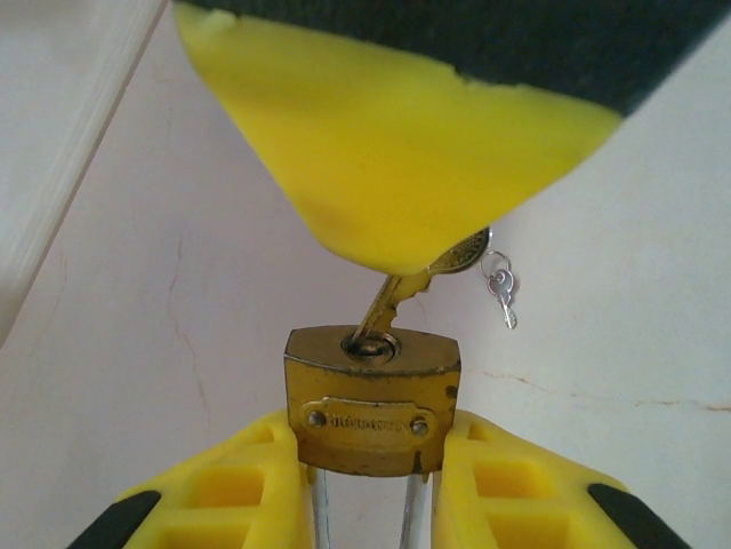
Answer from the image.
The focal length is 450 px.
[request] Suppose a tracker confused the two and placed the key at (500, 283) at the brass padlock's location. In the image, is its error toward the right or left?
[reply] Left
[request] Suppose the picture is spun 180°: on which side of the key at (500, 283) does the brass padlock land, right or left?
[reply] Right
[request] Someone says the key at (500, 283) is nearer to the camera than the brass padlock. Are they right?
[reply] No
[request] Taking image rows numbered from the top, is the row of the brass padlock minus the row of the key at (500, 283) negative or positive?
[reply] Positive
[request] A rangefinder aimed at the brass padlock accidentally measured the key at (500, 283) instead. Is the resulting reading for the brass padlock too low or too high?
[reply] Too high
